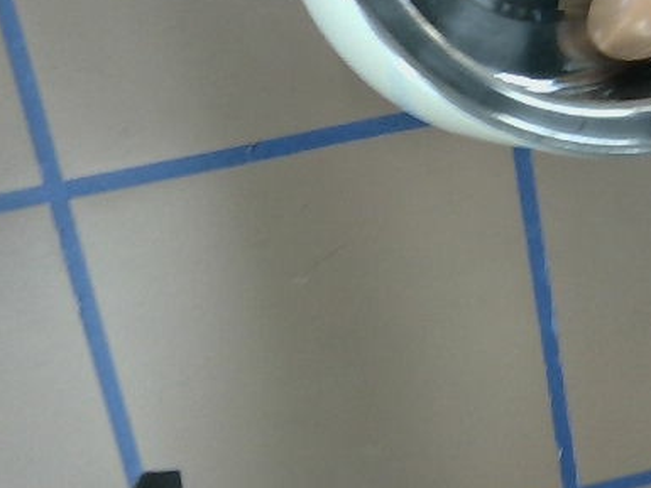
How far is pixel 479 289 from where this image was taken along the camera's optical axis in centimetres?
42.2

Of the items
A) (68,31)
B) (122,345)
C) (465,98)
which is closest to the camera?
(465,98)

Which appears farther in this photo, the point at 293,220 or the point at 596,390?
the point at 596,390

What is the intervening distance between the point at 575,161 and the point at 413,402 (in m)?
0.158

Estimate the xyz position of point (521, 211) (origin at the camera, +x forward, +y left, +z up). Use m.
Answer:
(0.414, -0.105, 0.017)

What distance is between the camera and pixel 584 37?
0.345 meters

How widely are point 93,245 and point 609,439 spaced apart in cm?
30.4

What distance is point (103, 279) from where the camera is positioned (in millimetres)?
408

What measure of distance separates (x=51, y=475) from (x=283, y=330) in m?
0.146

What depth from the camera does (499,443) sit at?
0.443m

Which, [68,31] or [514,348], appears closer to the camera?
[68,31]

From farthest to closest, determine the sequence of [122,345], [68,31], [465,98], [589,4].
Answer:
[122,345] → [68,31] → [589,4] → [465,98]

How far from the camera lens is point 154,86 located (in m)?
0.387

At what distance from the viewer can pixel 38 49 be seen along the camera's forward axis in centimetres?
38.0

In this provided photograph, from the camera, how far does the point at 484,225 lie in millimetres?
414

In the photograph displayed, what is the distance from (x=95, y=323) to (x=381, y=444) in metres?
0.167

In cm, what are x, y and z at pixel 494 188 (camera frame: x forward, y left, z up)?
(41.0, -9.0, 3.0)

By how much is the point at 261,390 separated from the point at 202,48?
183 mm

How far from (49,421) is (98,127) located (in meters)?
0.158

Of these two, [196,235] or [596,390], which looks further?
[596,390]

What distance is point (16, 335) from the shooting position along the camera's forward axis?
41.1cm

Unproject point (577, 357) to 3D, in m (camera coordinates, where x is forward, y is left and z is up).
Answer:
(0.434, -0.141, -0.063)

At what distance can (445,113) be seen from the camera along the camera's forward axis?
304mm
